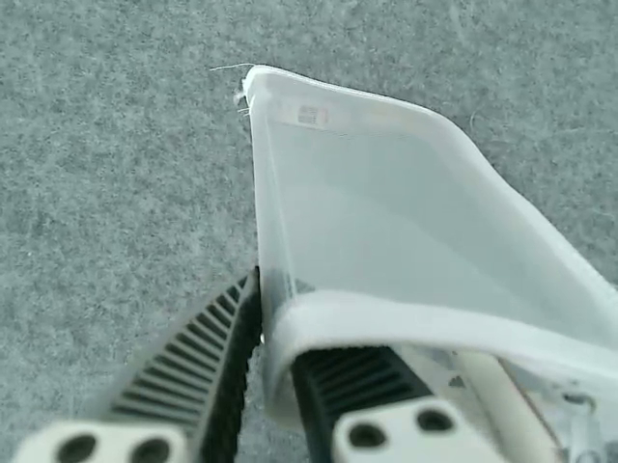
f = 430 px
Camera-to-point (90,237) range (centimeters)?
approx. 23.9 cm

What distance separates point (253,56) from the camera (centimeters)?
approx. 26.8 cm

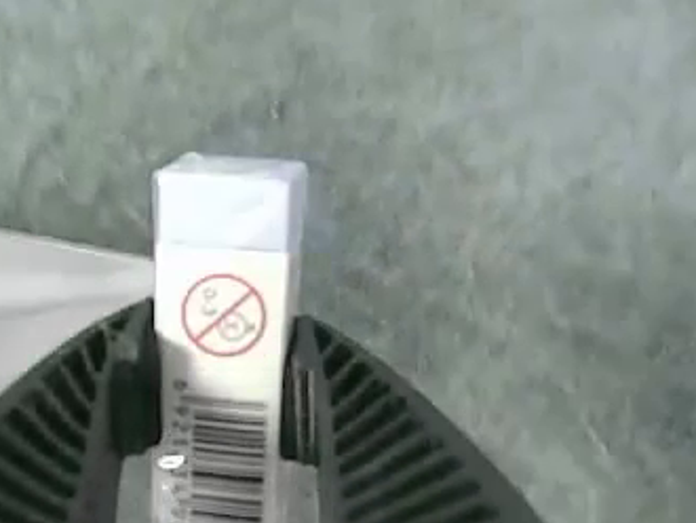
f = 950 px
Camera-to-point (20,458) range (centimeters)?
approx. 9.9 cm

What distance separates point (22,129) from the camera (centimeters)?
approx. 33.7 cm

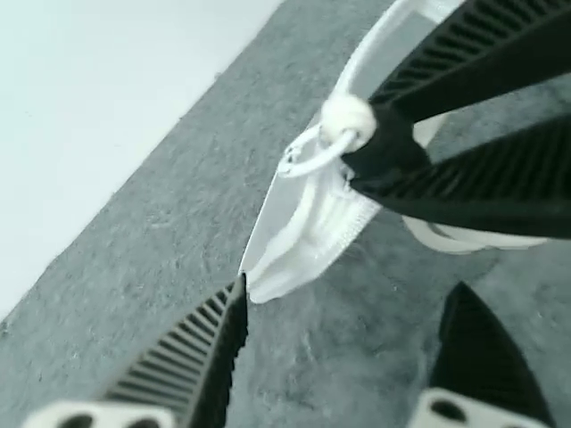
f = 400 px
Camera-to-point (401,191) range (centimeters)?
approx. 9.4 cm

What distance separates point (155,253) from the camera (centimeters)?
approx. 36.8 cm

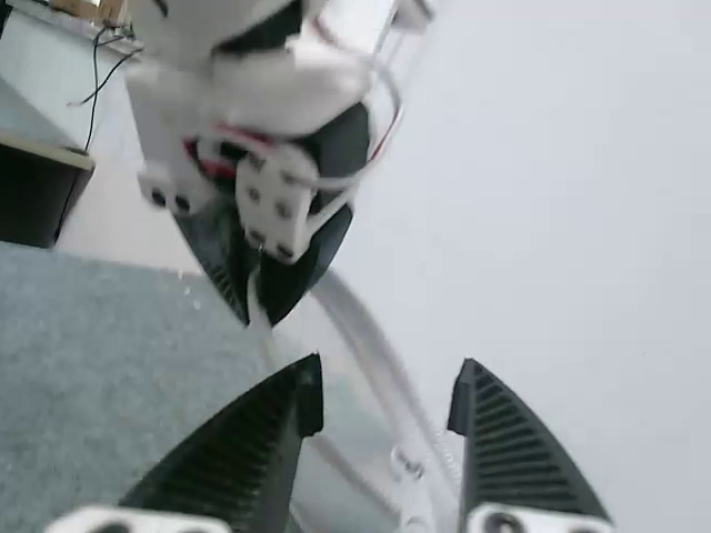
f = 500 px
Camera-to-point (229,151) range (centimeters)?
approx. 12.7 cm

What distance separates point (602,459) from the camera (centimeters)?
approx. 39.4 cm

